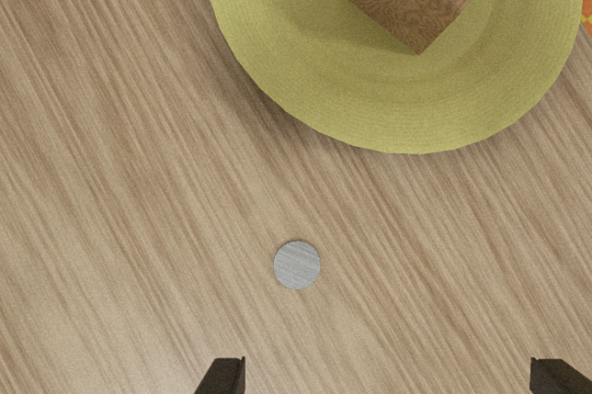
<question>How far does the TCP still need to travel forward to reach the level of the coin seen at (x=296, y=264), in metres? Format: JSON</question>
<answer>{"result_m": 0.100}</answer>
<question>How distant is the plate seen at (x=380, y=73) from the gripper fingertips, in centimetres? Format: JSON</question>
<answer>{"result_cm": 15.2}</answer>
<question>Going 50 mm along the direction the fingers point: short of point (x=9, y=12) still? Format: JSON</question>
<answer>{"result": true}</answer>
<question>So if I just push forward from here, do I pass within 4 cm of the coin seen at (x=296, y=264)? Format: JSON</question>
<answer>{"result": true}</answer>
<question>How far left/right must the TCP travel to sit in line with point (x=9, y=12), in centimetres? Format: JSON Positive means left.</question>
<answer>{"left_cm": 15.8}</answer>
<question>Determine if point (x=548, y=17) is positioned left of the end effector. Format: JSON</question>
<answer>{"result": false}</answer>
